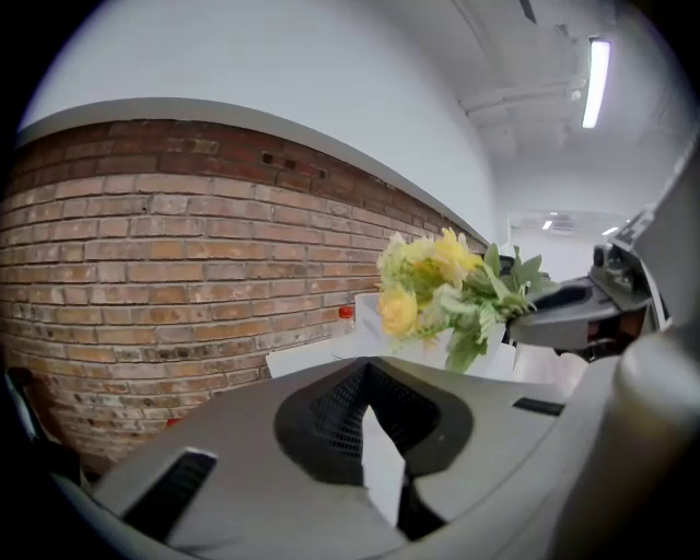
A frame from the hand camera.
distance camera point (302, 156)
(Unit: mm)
458 millimetres.
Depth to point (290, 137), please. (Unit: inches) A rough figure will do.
15 inches.
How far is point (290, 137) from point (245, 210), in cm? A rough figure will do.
25 centimetres.
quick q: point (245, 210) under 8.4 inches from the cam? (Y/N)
N.
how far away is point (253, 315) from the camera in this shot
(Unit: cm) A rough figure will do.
44 centimetres.
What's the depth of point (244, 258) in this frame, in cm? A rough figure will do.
41 centimetres.
